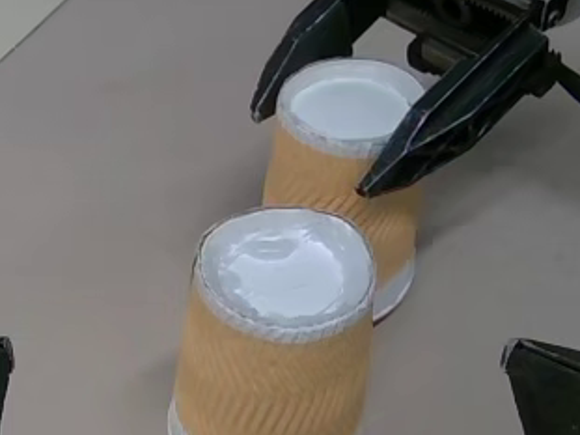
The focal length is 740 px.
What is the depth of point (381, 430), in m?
0.267
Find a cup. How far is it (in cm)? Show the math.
Location: (271, 389)
Edge pixels: (181, 345), (368, 370)
Apparent size = sqrt((368 - 181)^2 + (370 - 345)^2) = 189 px
Actual size ≈ 5.7 cm
Distance from the camera = focal length * actual size / apparent size = 740 * 5.7 / 189 = 22.3 cm
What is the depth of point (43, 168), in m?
0.368
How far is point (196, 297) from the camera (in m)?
0.212
